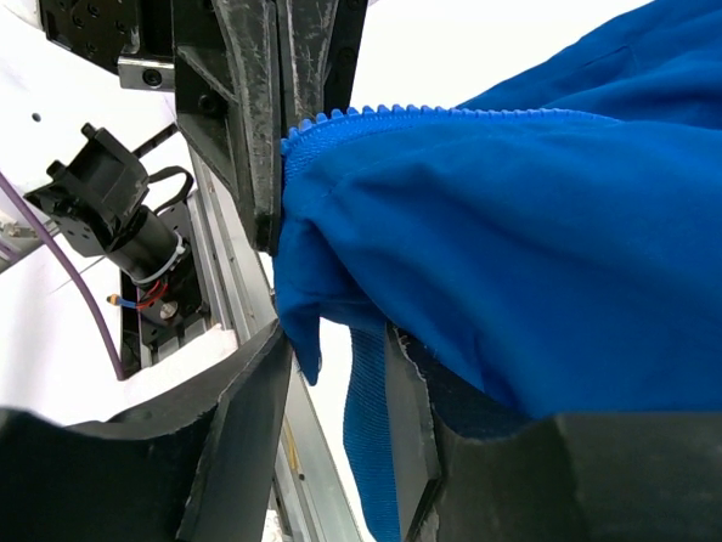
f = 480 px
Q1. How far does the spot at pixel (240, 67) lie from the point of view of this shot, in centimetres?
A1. Around 11.3 centimetres

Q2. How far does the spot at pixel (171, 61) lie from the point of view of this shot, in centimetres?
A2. Around 16.7 centimetres

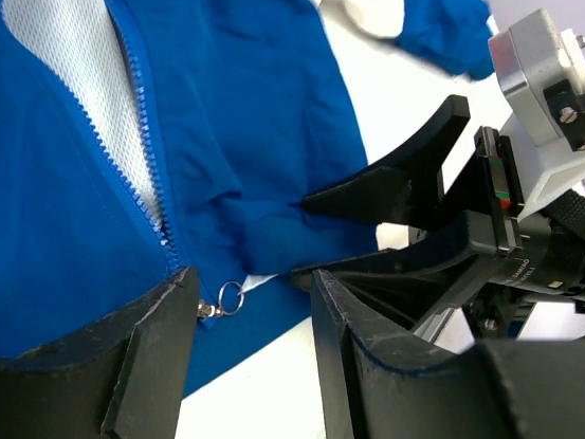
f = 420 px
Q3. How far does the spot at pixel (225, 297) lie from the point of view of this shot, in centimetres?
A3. Around 24.7 centimetres

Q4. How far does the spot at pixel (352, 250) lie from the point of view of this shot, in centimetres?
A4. Around 31.8 centimetres

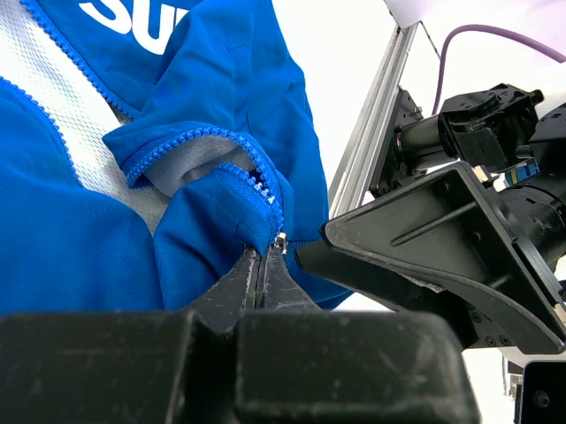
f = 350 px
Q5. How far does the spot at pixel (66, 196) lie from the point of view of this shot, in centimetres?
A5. Around 14.1 centimetres

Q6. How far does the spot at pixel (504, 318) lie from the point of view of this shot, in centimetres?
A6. Around 17.0 centimetres

